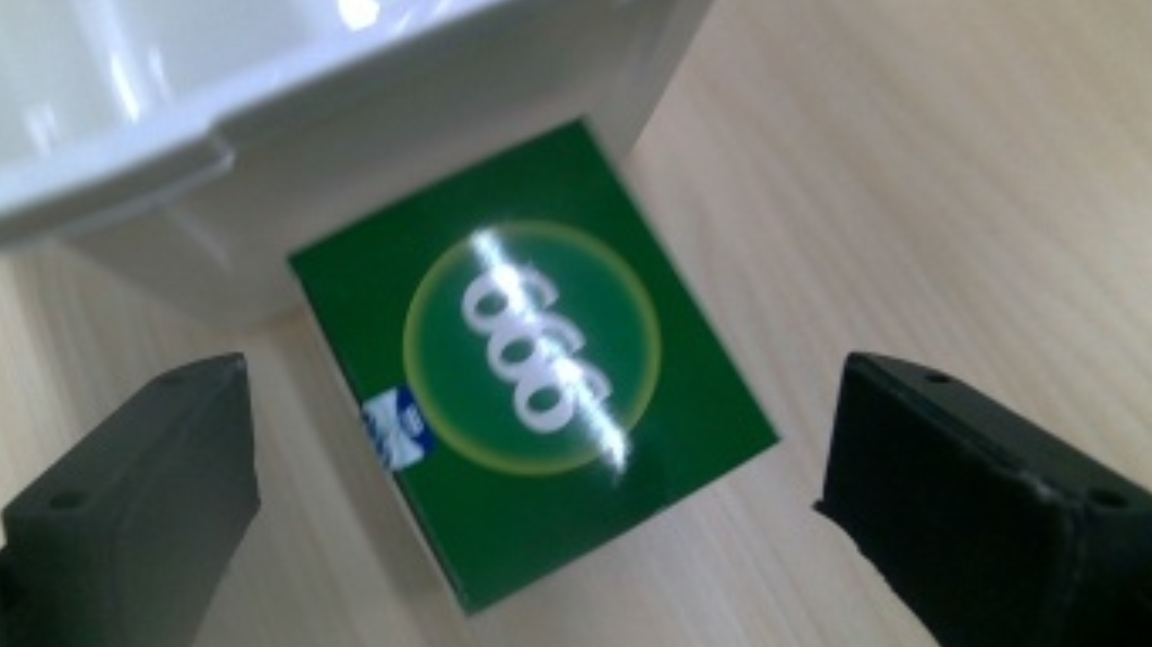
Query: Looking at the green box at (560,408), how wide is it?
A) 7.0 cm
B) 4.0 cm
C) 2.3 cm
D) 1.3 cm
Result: A
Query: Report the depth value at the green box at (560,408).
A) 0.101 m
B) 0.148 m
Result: B
